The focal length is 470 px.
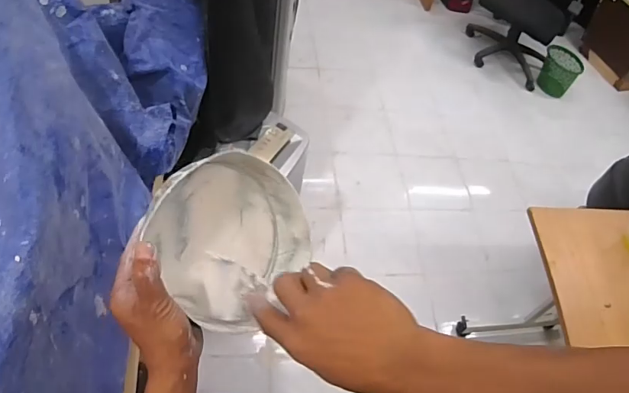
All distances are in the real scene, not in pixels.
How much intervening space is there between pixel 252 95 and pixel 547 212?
82.7 cm

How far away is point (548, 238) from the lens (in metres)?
0.953

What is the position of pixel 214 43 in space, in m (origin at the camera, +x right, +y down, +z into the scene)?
(-0.243, -0.379, 1.101)

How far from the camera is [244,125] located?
51.38 inches

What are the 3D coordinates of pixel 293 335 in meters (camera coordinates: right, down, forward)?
(-0.015, 0.102, 0.335)

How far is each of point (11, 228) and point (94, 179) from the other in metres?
0.200

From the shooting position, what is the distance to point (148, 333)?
36.4cm

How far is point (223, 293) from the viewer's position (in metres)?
0.444

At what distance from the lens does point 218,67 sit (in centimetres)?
114.2

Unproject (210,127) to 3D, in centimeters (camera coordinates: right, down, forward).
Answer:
(-27.2, -18.4, 121.3)

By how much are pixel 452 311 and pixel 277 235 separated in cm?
127.9

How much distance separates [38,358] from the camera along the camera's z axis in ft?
1.484

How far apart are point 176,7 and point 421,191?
50.94 inches

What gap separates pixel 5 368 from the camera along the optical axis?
1.272ft

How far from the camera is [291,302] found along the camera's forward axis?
0.339 m

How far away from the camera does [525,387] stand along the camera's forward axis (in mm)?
254
